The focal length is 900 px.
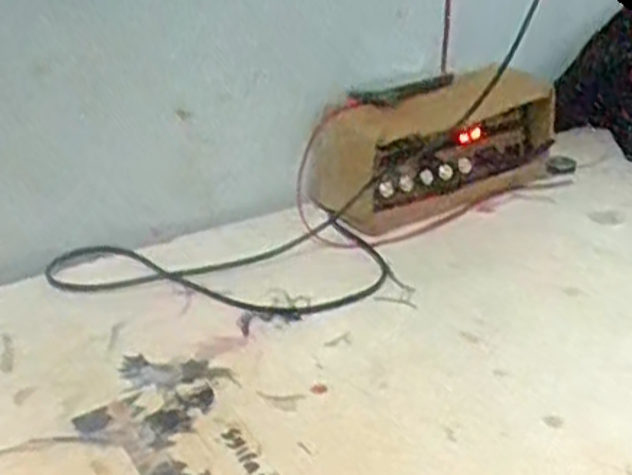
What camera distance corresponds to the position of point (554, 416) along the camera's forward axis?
1.545 feet

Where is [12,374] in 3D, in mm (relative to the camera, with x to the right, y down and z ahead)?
(-175, 79, 521)

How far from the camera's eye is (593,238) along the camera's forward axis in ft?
2.079

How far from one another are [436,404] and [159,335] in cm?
17.5

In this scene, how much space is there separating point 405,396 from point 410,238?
0.575 feet

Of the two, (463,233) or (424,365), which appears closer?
(424,365)

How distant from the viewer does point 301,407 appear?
48.4 centimetres

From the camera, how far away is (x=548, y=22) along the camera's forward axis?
0.691 meters

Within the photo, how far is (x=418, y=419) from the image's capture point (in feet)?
1.565

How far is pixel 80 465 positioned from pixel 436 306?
23.6 cm

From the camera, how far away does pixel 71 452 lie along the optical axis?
1.533ft

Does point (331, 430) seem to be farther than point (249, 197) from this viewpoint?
No

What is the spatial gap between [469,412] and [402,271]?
14.1cm

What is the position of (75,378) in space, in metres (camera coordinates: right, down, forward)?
(-0.137, 0.080, 0.514)

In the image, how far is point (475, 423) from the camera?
1.546ft

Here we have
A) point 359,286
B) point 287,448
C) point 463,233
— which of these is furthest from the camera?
point 463,233

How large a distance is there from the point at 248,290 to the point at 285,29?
196 millimetres

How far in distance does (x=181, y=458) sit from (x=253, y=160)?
27.8 centimetres

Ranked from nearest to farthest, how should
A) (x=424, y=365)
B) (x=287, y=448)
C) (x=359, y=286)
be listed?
(x=287, y=448) < (x=424, y=365) < (x=359, y=286)

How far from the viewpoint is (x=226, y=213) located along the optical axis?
691 mm

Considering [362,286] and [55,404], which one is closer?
[55,404]

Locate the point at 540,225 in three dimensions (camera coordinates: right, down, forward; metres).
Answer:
(0.162, -0.009, 0.653)

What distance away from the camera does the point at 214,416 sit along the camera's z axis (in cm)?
48.0
